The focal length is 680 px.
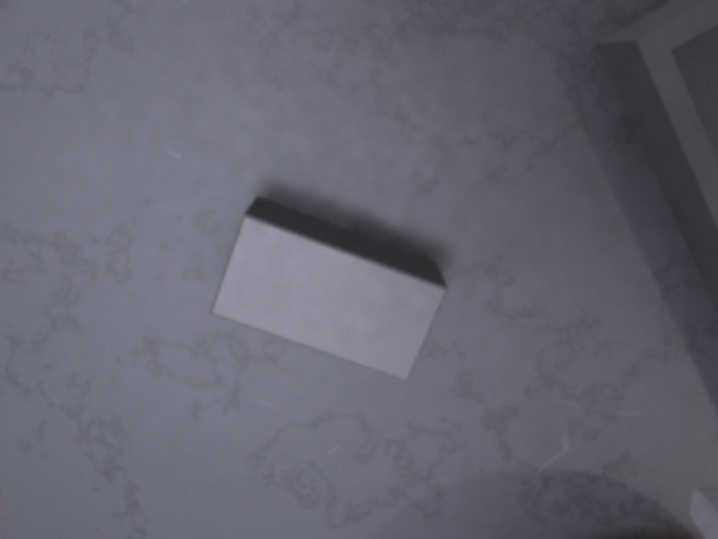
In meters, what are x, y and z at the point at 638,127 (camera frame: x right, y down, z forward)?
(0.098, -0.050, 0.238)

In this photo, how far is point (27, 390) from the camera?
10.57 inches

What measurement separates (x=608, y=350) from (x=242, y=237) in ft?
0.492

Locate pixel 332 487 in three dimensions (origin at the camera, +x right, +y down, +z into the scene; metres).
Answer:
(-0.011, 0.090, 0.282)

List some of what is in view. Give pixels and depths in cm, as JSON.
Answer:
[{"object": "box", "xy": [329, 290], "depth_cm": 22.3}]

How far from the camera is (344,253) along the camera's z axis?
0.721 feet

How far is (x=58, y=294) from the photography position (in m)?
0.258

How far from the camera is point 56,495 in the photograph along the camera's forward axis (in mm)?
282

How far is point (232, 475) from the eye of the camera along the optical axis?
11.03 inches

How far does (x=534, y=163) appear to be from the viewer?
9.69 inches

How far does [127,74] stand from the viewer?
23.6 cm

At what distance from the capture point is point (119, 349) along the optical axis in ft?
0.867
